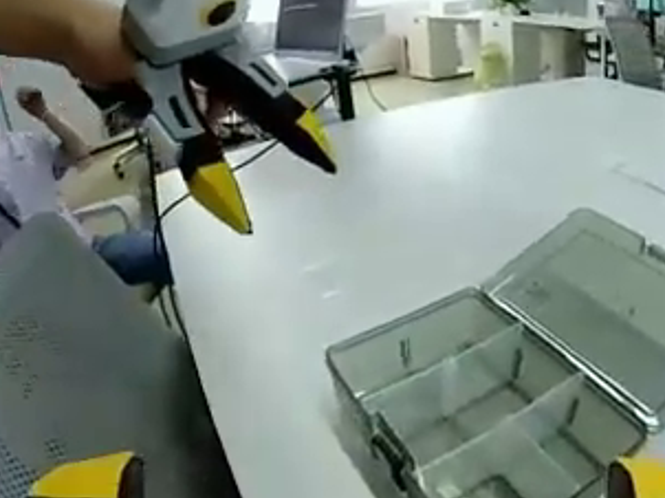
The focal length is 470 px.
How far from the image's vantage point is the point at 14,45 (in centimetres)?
28.0

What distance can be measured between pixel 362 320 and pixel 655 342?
0.226 metres

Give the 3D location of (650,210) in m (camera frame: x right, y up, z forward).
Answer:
(0.378, 0.048, 0.459)

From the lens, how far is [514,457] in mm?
233

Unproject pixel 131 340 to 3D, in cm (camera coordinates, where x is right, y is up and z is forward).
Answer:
(-15.2, -6.8, 32.0)

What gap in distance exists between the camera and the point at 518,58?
3.582 metres

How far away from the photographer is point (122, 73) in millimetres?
285

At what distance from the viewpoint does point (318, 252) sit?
0.483 metres

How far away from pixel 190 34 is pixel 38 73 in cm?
447.4

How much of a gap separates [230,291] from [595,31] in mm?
4377

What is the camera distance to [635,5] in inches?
117.27

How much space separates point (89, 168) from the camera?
385.4 centimetres

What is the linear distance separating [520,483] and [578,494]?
0.061 meters

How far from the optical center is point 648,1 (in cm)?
280.0

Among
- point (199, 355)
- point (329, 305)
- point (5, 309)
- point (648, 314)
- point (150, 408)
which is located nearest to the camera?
point (5, 309)

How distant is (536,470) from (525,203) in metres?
0.357

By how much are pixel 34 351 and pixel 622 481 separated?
0.273m

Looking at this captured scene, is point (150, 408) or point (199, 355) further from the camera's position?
point (199, 355)

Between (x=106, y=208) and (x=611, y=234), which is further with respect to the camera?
(x=106, y=208)

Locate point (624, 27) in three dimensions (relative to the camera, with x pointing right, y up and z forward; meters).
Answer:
(1.399, 1.093, 1.743)

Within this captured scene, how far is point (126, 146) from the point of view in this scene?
411.1cm

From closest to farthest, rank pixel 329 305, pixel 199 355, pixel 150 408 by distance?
pixel 150 408 → pixel 199 355 → pixel 329 305

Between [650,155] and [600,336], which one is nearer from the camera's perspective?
[600,336]
